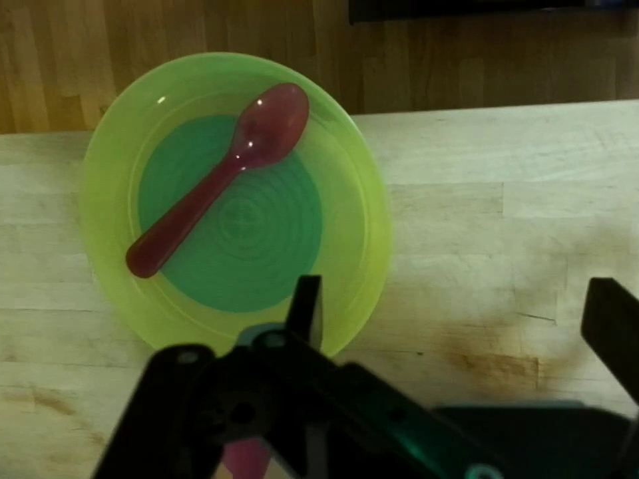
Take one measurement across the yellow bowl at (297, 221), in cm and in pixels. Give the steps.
True span ~ 18.3 cm
Opposite edges: (80, 203), (387, 203)
Span in pixels = 387 - 80 = 307 px
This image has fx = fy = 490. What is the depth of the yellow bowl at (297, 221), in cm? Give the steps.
Distance from the camera = focal length * true span / span in pixels = 490 * 18.3 / 307 = 29.2 cm
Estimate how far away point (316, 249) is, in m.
0.294
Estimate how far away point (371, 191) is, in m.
0.266
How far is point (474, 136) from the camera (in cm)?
28.6
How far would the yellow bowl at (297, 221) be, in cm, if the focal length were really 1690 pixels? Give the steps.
Distance from the camera = focal length * true span / span in pixels = 1690 * 18.3 / 307 = 100.7 cm
